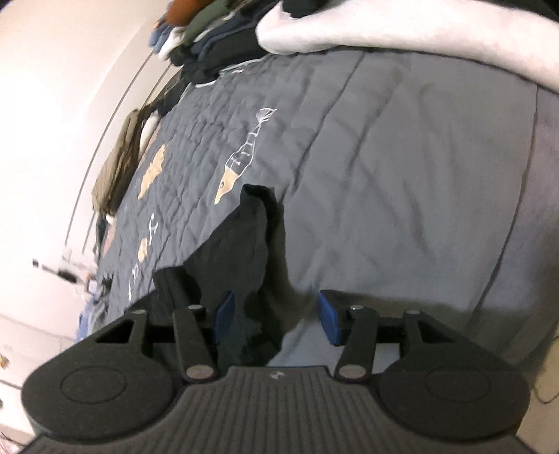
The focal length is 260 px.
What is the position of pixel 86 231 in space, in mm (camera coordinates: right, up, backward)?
(-1403, 22, -1557)

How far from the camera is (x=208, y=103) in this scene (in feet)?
1.836

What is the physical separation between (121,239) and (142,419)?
1.035m

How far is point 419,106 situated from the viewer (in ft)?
0.461

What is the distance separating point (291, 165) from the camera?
220mm

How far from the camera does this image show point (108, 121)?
132.1cm

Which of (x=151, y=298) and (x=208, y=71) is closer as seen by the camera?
(x=151, y=298)

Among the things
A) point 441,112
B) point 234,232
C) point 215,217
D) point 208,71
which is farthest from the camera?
point 208,71

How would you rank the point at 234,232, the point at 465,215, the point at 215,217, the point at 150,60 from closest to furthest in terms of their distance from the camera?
the point at 465,215 → the point at 234,232 → the point at 215,217 → the point at 150,60

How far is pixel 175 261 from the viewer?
1.206 feet

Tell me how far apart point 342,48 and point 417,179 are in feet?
0.627

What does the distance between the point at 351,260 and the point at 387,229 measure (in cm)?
2.8

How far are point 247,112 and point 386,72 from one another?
224 mm

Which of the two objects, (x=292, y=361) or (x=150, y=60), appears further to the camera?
(x=150, y=60)

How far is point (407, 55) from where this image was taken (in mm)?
156

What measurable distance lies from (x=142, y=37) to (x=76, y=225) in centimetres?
140.3

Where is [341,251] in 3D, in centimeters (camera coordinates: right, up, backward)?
(4.0, -1.0, -15.8)

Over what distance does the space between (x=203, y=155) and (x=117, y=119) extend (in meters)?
1.428

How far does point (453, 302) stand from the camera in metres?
0.101

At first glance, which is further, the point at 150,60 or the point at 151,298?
the point at 150,60

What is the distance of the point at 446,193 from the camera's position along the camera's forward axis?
118 mm

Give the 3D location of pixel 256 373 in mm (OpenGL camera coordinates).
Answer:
(-5, -34, -58)

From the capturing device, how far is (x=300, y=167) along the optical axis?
0.212m
